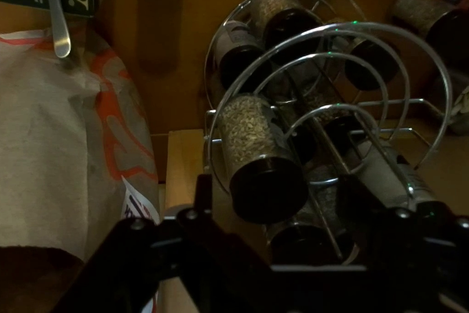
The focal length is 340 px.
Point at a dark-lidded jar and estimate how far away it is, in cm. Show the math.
Pixel: (269, 190)
Edges: (226, 165), (292, 151)
Size in the image = sqrt((292 - 226)^2 + (165 - 151)^2) = 67 px
Real size ≈ 3.9 cm
Depth = focal length * real size / size in the image = 340 * 3.9 / 67 = 19.8 cm
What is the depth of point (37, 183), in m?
0.164
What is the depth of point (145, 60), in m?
0.374
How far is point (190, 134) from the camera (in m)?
0.424
